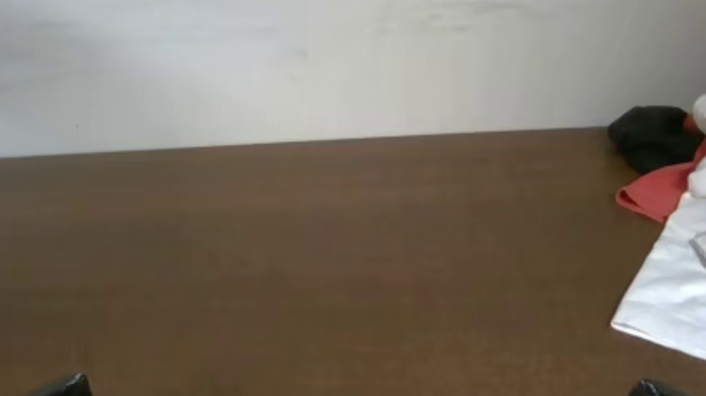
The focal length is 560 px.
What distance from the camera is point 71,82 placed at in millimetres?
623

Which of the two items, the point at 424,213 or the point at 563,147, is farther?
the point at 563,147

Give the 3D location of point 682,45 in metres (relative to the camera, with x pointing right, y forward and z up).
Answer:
(0.345, 0.579, 0.159)

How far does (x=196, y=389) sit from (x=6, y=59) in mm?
484

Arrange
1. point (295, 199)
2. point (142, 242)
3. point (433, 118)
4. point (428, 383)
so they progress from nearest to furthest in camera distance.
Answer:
point (428, 383) < point (142, 242) < point (295, 199) < point (433, 118)

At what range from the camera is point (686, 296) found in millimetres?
356

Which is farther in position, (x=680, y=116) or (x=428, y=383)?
(x=680, y=116)

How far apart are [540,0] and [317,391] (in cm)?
44.8

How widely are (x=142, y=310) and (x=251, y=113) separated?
29.5cm

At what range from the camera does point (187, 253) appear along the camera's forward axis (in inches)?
17.97

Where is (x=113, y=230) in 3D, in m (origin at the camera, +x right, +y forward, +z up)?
(-0.212, 0.497, -0.029)

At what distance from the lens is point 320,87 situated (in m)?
0.62

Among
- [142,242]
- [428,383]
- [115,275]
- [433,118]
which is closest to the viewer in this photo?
[428,383]

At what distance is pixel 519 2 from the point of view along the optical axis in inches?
22.32

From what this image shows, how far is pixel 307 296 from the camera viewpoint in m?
0.40

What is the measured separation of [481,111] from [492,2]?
0.381ft

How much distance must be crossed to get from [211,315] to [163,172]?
0.864ft

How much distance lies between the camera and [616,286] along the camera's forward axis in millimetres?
378

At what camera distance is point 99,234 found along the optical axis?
496 millimetres

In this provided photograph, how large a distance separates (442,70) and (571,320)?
33.4 centimetres

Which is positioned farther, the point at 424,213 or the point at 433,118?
the point at 433,118

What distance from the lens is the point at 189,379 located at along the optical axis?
33.5 cm

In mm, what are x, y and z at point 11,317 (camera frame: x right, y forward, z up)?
(-245, 402, -86)
